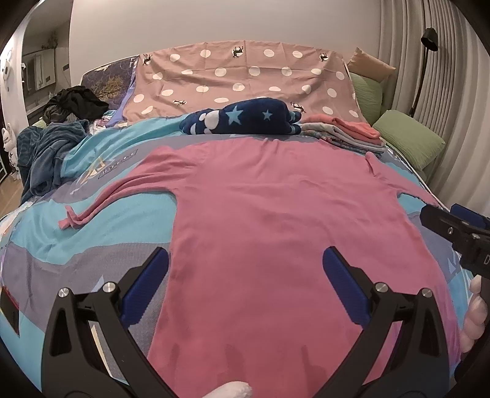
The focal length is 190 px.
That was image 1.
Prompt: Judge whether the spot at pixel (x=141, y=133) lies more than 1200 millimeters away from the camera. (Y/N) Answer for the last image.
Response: N

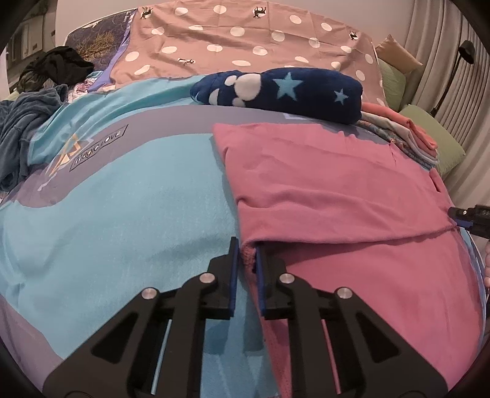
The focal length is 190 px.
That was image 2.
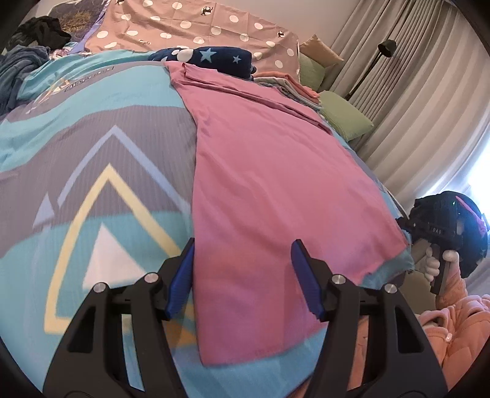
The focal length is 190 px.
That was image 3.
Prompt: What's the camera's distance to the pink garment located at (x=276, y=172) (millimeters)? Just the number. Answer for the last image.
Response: 203

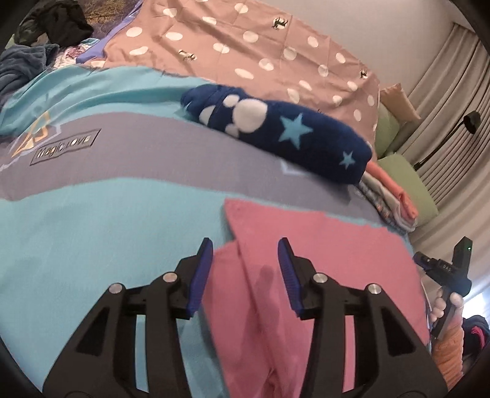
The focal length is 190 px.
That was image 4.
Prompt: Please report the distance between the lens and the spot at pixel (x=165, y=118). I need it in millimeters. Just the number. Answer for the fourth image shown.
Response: 258

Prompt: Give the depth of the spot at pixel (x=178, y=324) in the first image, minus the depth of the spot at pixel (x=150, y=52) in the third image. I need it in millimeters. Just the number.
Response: -390

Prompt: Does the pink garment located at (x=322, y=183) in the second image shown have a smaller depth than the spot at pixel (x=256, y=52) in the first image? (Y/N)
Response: Y

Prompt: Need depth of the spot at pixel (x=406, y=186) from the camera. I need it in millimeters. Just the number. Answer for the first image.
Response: 353

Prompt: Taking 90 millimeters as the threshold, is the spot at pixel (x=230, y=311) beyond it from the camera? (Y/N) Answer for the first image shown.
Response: Y

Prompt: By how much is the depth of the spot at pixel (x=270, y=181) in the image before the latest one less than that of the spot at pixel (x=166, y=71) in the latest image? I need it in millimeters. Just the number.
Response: 213

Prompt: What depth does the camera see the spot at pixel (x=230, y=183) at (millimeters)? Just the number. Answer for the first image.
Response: 300

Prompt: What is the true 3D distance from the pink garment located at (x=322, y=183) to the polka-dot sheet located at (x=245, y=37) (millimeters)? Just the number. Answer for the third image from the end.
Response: 889

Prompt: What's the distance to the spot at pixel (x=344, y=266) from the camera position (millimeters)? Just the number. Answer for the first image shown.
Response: 84

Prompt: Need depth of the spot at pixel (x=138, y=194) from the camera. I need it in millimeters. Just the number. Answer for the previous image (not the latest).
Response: 124

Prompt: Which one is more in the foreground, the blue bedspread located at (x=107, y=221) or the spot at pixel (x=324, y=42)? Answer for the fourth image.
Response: blue bedspread located at (x=107, y=221)

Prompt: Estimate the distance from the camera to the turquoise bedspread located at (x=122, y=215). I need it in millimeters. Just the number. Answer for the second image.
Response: 142

